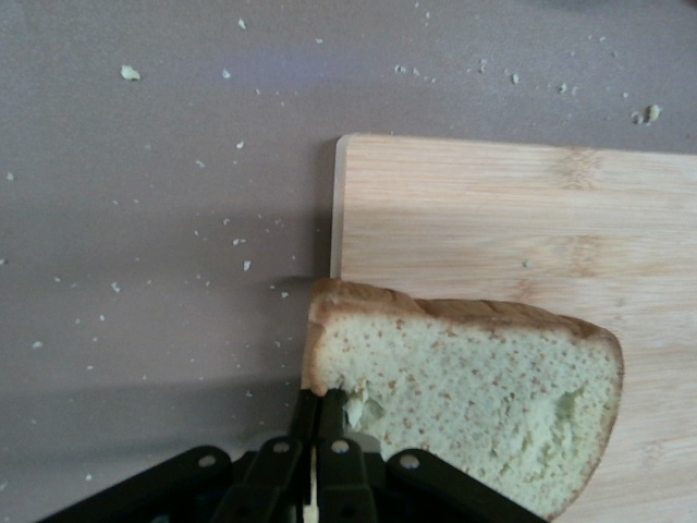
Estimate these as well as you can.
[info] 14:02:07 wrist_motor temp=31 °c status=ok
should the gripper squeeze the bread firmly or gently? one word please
gently
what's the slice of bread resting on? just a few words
on the wooden cutting board
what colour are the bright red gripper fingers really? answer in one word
black
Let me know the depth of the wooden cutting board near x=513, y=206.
16.7 centimetres
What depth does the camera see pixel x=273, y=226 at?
16.2 centimetres
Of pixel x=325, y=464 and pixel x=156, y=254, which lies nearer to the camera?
pixel x=325, y=464
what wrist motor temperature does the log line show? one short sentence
the wrist motor temperature is 31 °c.
